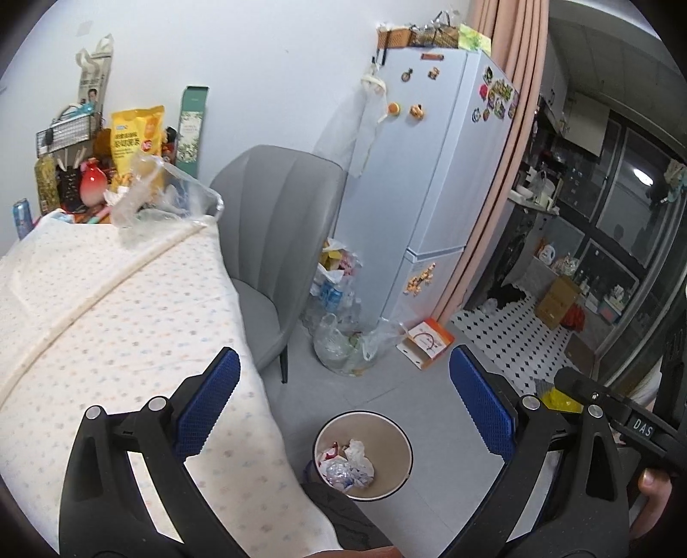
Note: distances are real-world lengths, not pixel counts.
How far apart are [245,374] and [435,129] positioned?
0.95 m

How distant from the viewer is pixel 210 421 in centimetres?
7.7

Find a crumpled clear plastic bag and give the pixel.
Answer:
(159,198)

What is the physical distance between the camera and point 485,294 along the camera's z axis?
1.80 m

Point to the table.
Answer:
(107, 326)

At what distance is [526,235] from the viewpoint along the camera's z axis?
1685mm

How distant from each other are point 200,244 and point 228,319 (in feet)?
0.76

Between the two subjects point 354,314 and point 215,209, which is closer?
point 215,209

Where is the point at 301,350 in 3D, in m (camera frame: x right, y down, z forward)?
(-0.203, 0.365, 1.238)

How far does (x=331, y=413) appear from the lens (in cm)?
99.3

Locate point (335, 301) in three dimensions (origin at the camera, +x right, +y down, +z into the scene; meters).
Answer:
(-0.034, 0.115, 1.157)

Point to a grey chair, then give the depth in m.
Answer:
(275, 241), 0.784 m

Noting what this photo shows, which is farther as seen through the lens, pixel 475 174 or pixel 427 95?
pixel 475 174

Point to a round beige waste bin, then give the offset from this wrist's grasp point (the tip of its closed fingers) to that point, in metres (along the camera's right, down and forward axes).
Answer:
(402, 464), offset (0.149, 0.445, 0.401)

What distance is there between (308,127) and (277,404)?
3.900 feet

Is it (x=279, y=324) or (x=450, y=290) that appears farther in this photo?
(x=450, y=290)

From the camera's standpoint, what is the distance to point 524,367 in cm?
141.8

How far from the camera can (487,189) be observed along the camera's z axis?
1.08 m

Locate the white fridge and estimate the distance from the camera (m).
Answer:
(430, 180), 0.897 m

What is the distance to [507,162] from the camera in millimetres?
983

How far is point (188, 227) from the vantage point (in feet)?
1.64

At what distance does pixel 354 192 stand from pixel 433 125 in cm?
52.2

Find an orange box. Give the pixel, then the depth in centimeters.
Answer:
(425, 344), 129.3 centimeters
